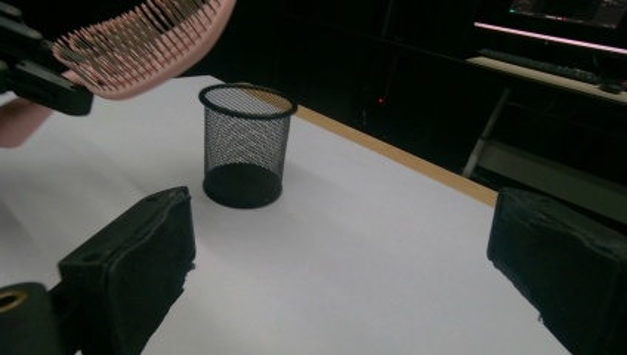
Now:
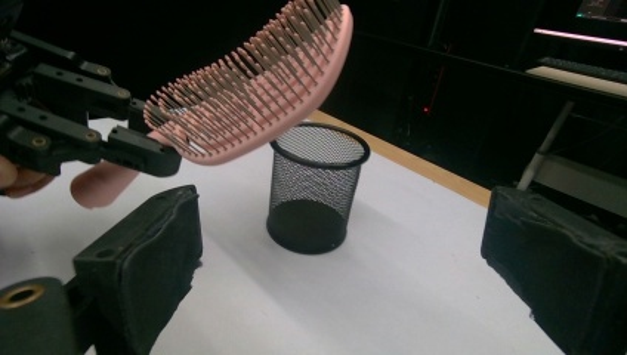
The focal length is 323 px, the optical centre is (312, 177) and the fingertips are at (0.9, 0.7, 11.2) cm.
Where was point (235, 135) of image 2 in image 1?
[141, 73]
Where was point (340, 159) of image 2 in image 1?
[270, 111]
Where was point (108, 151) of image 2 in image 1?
[15, 83]
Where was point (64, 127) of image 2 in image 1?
out of view
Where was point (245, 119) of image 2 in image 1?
[151, 60]
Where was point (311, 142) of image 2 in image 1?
[242, 99]
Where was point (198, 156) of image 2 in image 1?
[107, 90]
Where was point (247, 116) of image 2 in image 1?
[152, 58]
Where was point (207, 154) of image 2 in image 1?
[115, 89]
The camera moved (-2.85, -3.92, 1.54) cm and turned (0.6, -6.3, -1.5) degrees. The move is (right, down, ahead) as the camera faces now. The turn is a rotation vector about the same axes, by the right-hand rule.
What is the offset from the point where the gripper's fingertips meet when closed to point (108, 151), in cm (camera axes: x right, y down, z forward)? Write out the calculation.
Same point in image 1: (15, 83)
Lens distortion: small
With the camera's turn undone = (15, 83) rotated by (-0.6, 6.3, 1.5) degrees = (78, 88)
Disparity in y = 88 − 151 = -63 px
Pixels from centre = 88 − 177 = -89 px
Depth = (focal length × move down − pixels from centre × move ahead) / disparity = (323 × (-3.92) − (-89) × 1.54) / (-63) = (-1266.16 − (-137.06)) / (-63) = -1129.1 / (-63) = 17.9 cm
Right of the camera = (x − centre x) × depth / focal length = (108 − 312) × 17.9 / 323 = -11.3 cm
Down from the camera = (y − centre y) × depth / focal length = (151 − 177) × 17.9 / 323 = -1.4 cm
From the fingertips = (right, down, depth) − fingertips = (-11.3, -1.4, 17.9) − (0.9, 0.7, 11.2) = (-12.2, -2.1, 6.7) cm
Is that point where the fingertips would close? no
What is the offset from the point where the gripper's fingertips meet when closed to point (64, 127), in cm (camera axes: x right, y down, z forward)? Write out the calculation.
Same point in image 1: out of view, so can't triangulate
Estimated depth ≈ 16.8 cm
Right of the camera ≈ -13.1 cm
Down from the camera ≈ -2.6 cm
From the fingertips = (right, down, depth) − fingertips = (-13.1, -2.6, 16.8) − (0.9, 0.7, 11.2) = (-14.0, -3.3, 5.6) cm
Is that point where the fingertips would close? no
